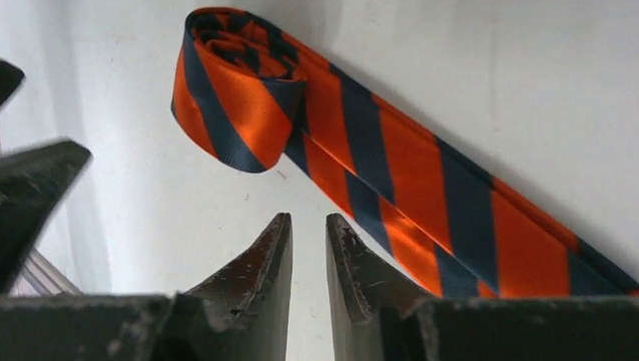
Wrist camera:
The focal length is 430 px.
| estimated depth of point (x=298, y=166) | 9.4 in |
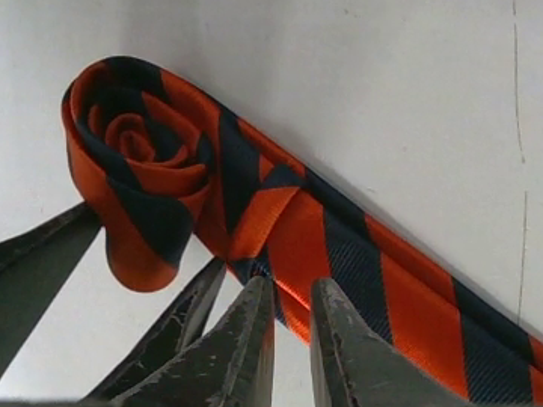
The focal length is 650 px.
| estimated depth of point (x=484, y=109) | 7.3 in |
